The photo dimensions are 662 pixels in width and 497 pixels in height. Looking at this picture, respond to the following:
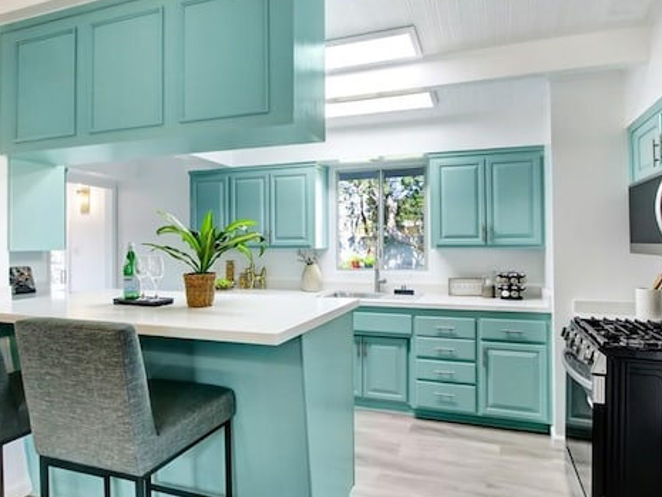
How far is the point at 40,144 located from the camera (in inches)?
86.8

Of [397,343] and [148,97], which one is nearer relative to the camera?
[148,97]

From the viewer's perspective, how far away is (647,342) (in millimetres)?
1773

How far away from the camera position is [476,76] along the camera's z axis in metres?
2.74

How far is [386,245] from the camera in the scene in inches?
161

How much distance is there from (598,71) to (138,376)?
10.1ft

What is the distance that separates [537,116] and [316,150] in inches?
76.9

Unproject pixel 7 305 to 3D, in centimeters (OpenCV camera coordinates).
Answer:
(-154, 27, 203)

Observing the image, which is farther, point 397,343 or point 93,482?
point 397,343

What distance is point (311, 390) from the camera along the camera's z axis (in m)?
1.64

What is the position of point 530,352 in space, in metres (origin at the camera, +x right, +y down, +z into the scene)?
(1.40, 0.73, 2.96)

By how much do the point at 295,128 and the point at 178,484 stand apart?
5.39 ft

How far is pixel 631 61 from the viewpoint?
2455 mm

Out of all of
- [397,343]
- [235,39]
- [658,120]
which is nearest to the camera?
[235,39]

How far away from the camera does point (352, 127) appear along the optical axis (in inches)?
158

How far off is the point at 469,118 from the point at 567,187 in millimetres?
1214

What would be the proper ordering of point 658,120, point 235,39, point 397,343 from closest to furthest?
point 235,39 < point 658,120 < point 397,343

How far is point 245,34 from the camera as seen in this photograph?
1807mm

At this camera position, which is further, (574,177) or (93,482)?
(574,177)

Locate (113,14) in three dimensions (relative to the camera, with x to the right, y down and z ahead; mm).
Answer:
(-1044, -1120, 2043)

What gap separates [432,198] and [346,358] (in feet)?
6.55

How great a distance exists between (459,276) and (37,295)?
124 inches

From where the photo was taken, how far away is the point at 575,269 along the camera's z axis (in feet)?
9.12
